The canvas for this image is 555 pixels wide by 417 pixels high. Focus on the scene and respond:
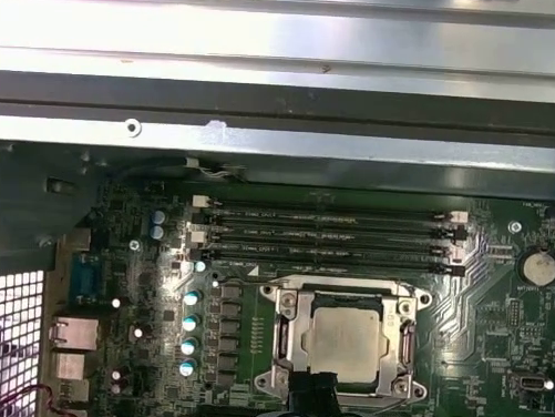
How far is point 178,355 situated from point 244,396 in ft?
0.152

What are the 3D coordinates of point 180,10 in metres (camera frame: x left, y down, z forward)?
(0.066, -0.133, 0.300)

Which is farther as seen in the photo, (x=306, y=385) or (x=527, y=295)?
(x=527, y=295)

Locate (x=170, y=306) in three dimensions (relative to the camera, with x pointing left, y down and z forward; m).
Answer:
(0.065, 0.059, 0.264)

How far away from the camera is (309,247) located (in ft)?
0.861

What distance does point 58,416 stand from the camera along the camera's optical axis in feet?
0.804

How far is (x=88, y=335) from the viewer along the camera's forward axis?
0.235 metres

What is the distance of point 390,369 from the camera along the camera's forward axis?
251 millimetres

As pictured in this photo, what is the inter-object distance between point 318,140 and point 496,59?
0.236m

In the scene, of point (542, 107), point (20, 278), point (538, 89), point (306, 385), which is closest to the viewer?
point (542, 107)

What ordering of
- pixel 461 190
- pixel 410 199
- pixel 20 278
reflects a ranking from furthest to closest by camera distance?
pixel 410 199, pixel 461 190, pixel 20 278

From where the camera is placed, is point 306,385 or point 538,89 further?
point 538,89

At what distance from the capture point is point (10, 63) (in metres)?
0.298

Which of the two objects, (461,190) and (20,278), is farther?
(461,190)

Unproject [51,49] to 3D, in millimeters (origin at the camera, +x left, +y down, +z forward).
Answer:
(153, -108, 300)

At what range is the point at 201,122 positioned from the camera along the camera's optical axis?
0.118m

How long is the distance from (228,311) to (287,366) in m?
0.047

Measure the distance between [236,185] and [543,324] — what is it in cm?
20.2

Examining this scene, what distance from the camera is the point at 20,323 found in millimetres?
211

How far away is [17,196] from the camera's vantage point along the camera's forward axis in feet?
0.528

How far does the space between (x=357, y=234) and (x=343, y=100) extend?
15.5 cm

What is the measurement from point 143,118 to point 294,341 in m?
0.175

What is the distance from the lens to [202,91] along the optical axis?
118 mm
